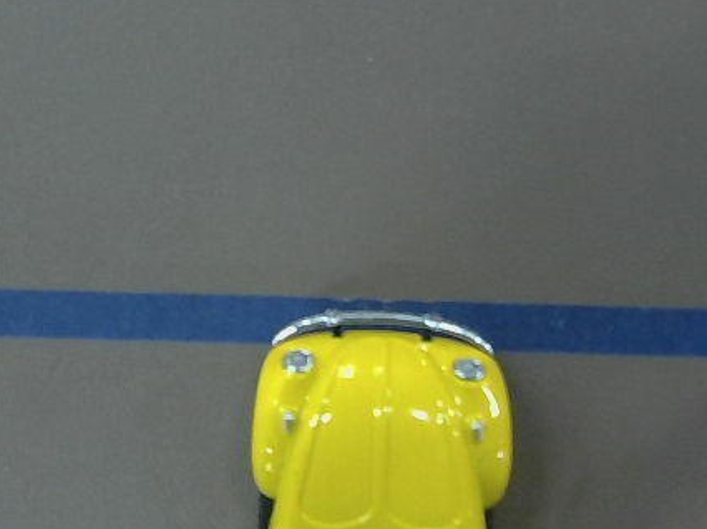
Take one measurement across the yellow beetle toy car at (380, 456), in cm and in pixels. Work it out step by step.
Actual size: about 4.8 cm
Opposite edges: (251, 456), (513, 456)
Apparent size = 513 - 251 = 262 px
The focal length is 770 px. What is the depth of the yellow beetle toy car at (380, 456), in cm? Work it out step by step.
Depth = focal length * actual size / apparent size = 770 * 4.8 / 262 = 14.1 cm
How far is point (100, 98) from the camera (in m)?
0.162
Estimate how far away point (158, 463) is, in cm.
16.2
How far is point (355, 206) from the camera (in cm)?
16.1
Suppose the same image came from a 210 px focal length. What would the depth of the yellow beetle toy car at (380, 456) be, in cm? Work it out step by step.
Depth = focal length * actual size / apparent size = 210 * 4.8 / 262 = 3.8 cm
